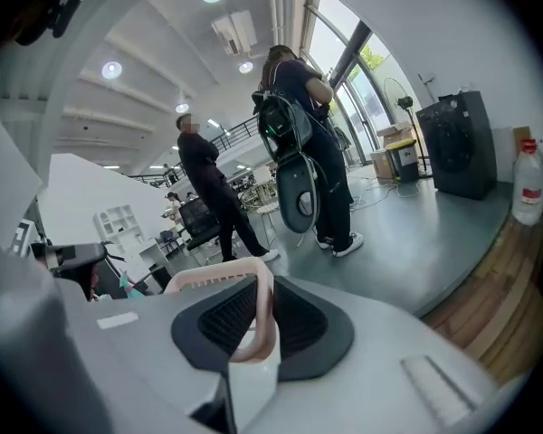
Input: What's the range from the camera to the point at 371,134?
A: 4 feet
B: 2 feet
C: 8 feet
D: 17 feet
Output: C
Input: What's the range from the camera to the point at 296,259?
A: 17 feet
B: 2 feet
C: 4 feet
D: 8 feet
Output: C
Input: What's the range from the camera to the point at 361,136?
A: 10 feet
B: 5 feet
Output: A
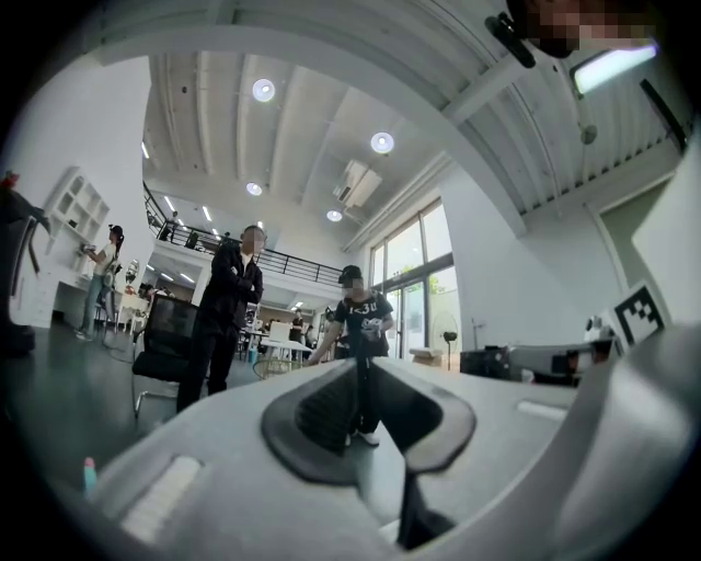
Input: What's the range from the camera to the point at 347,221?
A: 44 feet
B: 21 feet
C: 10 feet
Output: B
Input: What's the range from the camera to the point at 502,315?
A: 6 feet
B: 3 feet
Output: A
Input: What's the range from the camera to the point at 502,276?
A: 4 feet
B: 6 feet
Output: B
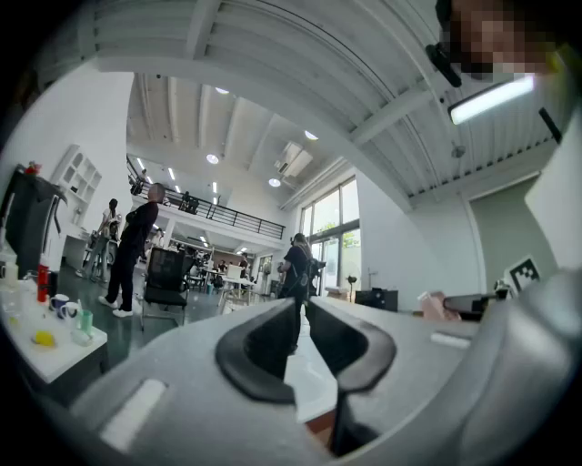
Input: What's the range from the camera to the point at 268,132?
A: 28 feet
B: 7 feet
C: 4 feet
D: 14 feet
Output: D
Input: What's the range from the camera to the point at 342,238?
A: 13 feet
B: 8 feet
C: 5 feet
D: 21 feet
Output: A
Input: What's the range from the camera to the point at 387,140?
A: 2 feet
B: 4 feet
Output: B
